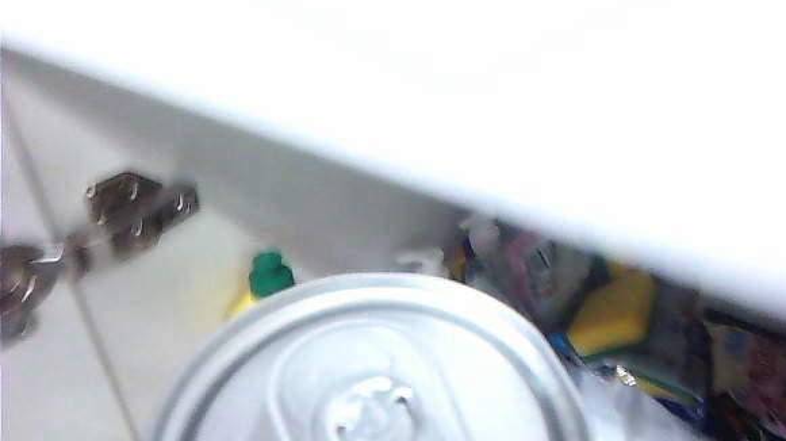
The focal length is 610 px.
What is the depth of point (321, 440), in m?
0.084
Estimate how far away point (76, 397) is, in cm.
36.2
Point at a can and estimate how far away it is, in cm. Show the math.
Location: (368, 410)
Edges: (161, 411), (582, 411)
Apparent span = 582 - 161 = 421 px
Real span ≈ 5.8 cm
Distance = focal length × real span / apparent span = 610 × 5.8 / 421 = 8.4 cm
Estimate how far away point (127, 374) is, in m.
0.388
